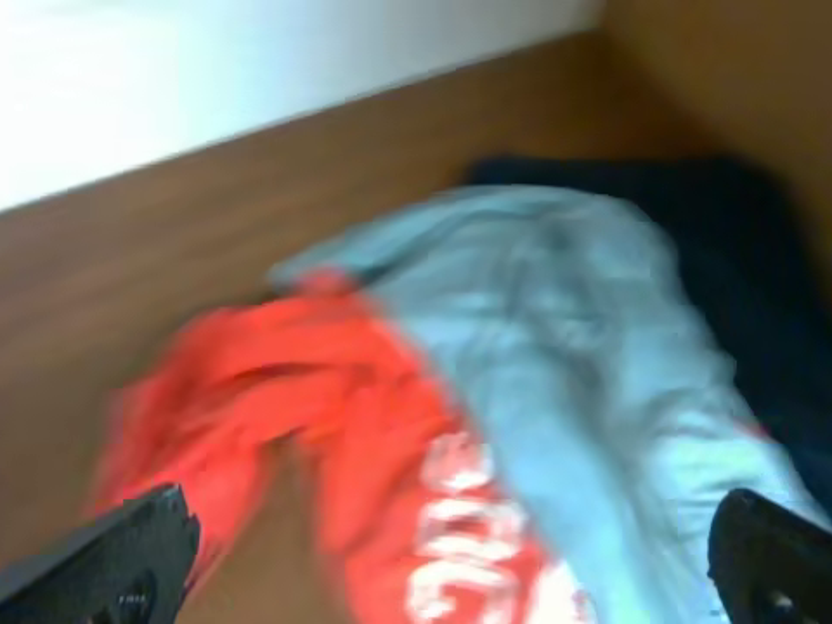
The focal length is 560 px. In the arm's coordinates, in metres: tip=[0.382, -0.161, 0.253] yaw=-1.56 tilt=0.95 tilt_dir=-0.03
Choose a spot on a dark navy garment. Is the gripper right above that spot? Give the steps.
Dark navy garment: at (720, 207)
Where the gripper would land: (424, 594)
Error right in the image: about 0.228 m
Error up in the image: about 0.280 m
Image right, in the arm's axes = (cos(yaw), sin(yaw)) = (cos(-1.56), sin(-1.56)) = (0.011, -1.000)
Image up, in the arm's axes = (-sin(yaw), cos(yaw)) = (1.000, 0.011)
Move = error right * image right + error up * image up = 0.228 * (0.011, -1.000) + 0.280 * (1.000, 0.011) = (0.283, -0.225) m
Target = tip + move = (0.382, -0.161) + (0.283, -0.225) = (0.665, -0.386) m
Distance to move = sqrt(0.283^2 + (-0.225)^2) = 0.362 m
Lined up (within 0.02 m)? 0.362 >= 0.02, so no
